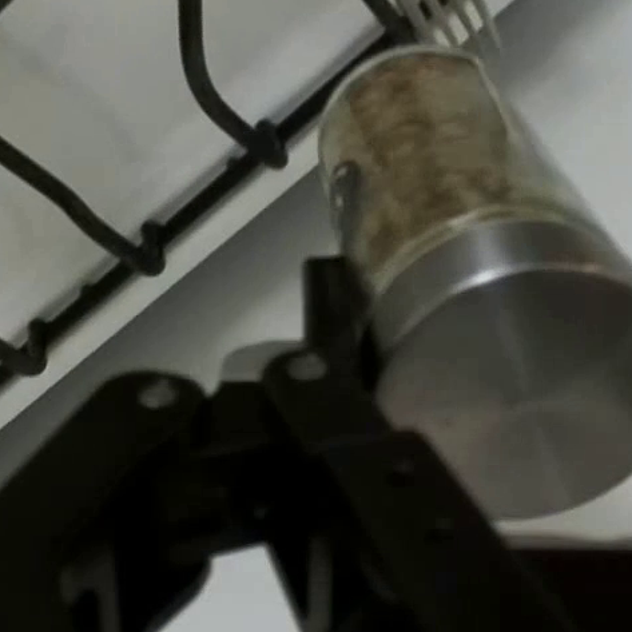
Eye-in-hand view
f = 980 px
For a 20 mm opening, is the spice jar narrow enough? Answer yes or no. No
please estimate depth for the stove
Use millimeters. It's roughly 338 mm from the lens.
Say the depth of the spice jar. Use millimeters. It's roughly 131 mm from the lens.
